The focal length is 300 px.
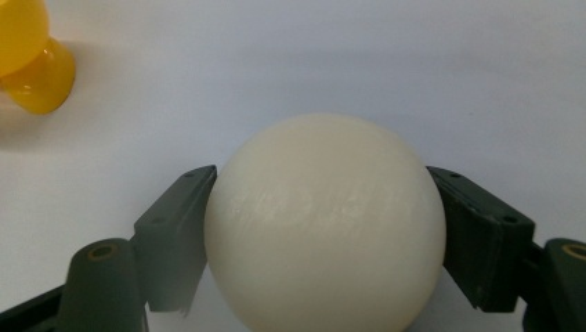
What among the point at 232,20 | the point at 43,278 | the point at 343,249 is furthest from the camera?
the point at 232,20

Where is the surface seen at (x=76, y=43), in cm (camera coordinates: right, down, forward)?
(-13.5, -7.6, 18.6)

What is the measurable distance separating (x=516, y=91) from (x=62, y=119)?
0.23m

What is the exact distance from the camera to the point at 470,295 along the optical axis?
0.239 feet

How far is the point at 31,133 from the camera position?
0.533ft

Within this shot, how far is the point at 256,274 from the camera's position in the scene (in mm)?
63

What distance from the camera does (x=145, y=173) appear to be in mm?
144

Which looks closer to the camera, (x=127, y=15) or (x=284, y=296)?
(x=284, y=296)

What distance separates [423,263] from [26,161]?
19.2 cm

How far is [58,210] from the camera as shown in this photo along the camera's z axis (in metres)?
0.14

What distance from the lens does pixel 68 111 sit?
16.6 cm

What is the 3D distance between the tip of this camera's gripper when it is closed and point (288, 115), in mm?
48

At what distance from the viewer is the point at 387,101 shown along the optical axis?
143mm

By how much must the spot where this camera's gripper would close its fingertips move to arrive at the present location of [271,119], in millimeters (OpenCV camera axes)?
(-19, -29, 35)

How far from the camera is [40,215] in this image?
0.14 metres

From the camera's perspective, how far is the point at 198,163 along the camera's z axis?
14.3cm

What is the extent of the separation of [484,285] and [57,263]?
162mm

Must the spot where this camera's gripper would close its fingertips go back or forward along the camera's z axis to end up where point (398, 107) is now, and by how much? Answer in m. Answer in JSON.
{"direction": "forward", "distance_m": 0.029}

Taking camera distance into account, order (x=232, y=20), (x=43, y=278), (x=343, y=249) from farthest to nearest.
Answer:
(x=232, y=20) > (x=43, y=278) > (x=343, y=249)

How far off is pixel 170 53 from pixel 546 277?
18.7cm

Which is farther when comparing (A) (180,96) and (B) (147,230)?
(A) (180,96)

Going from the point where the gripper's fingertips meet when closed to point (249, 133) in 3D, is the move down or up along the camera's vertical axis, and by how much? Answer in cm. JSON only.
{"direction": "up", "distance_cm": 2.2}

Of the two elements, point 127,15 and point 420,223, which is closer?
point 420,223

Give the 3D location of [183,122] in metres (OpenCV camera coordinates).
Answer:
(-0.056, -0.022, 0.153)

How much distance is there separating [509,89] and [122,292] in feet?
0.55

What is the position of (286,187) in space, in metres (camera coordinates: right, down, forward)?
(-0.001, 0.005, 0.066)

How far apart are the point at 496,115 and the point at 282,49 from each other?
0.359 feet
